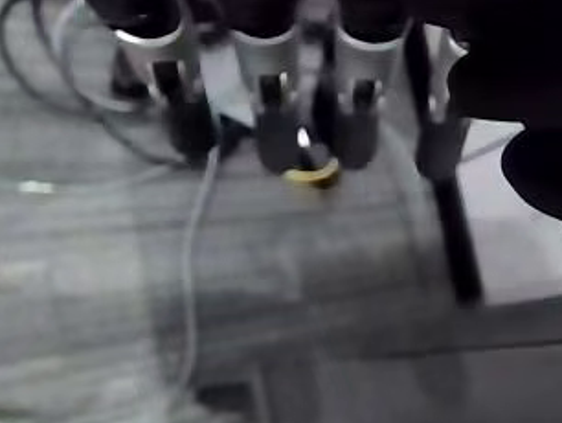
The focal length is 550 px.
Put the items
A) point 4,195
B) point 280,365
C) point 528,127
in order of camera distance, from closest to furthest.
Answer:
1. point 528,127
2. point 280,365
3. point 4,195

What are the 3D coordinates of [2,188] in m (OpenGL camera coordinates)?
(-0.276, 0.021, -0.579)

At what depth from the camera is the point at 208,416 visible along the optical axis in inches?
23.68

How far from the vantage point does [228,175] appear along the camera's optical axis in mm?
687

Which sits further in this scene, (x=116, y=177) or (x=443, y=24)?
(x=116, y=177)

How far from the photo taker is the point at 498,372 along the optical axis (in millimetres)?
197

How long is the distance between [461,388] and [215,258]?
46.4 centimetres

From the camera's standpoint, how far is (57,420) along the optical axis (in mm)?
540

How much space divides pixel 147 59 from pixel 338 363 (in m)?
0.213

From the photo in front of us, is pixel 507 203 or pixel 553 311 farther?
pixel 507 203

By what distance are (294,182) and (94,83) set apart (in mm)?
259

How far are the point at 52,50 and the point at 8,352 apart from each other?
0.322m

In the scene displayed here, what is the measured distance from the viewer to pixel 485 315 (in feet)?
0.661

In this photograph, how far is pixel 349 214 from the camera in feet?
2.457

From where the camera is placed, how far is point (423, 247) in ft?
2.587

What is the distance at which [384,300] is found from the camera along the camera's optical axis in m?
0.736

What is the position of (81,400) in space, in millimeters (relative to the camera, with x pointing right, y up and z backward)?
(-200, -190, -554)

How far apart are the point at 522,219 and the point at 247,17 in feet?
2.251

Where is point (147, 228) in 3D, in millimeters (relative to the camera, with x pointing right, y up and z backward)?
(-147, -21, -628)

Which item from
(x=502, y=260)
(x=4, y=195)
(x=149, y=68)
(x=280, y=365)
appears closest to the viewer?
(x=149, y=68)

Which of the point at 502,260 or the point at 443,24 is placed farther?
the point at 502,260

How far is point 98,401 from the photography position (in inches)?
22.03

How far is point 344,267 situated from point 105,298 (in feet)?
0.987
